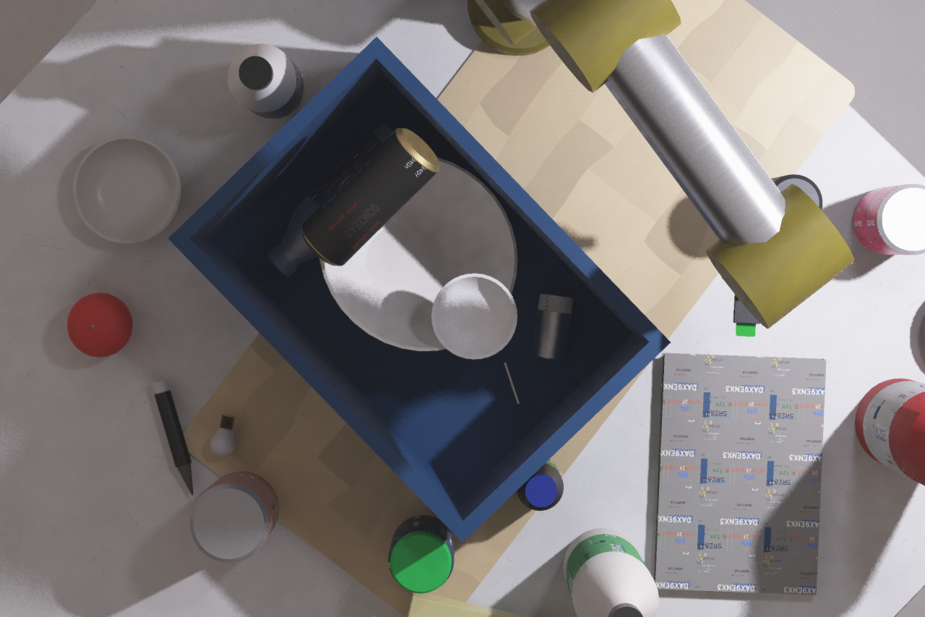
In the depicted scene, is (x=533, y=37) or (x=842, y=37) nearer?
(x=533, y=37)

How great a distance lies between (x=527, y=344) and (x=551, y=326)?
0.044m

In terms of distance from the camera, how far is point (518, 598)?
1.958 metres

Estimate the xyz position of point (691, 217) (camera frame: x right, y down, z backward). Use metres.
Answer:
(0.224, -0.090, -1.943)

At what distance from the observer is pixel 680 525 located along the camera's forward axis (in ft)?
6.360

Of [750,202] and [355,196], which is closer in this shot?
[750,202]

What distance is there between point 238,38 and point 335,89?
0.697ft

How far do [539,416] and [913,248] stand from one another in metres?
0.396

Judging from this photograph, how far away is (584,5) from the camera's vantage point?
144.4 centimetres

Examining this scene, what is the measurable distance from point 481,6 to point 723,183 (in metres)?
0.402

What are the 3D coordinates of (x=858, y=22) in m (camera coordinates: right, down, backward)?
(0.563, -0.407, -2.815)

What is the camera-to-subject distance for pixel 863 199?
75.66 inches

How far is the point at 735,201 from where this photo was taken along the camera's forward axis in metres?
1.484

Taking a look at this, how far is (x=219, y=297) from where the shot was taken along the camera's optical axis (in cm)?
194.9

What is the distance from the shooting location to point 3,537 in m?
1.956

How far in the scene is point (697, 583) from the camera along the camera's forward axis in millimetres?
1940

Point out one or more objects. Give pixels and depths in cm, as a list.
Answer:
- book [739,473]: 193.7 cm
